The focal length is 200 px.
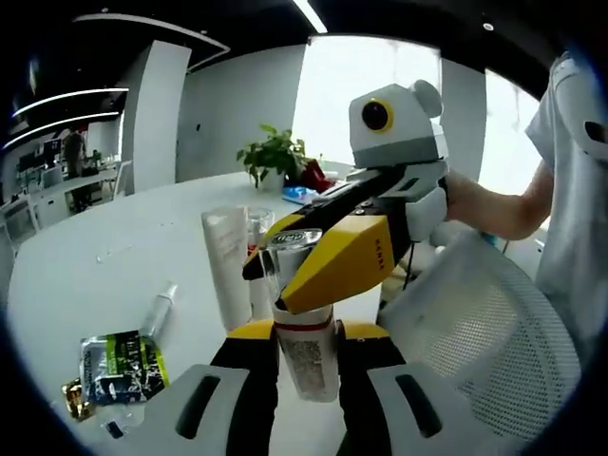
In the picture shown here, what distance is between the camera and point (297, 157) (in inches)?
37.06

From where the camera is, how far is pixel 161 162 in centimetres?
217.6

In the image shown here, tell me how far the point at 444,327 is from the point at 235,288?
9.63 inches

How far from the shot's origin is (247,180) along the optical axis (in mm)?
1248

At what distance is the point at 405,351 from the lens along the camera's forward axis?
0.20 meters

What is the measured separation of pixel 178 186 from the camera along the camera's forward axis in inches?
38.05

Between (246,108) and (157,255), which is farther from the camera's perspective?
(246,108)

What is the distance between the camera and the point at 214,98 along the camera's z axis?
245.7cm

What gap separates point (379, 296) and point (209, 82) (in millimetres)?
3722

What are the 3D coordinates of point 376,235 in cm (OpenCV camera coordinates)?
(2.6, 0.3, 7.4)

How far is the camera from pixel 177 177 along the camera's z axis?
303.8 cm

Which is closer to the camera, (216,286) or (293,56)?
(216,286)

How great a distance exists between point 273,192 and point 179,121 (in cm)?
325.1

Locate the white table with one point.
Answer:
(114, 242)

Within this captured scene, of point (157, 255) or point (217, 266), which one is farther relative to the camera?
point (157, 255)

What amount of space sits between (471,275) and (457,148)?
238.2cm

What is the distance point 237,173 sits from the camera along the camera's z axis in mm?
1482

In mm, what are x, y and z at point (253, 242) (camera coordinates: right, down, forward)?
(-62, 16, 222)
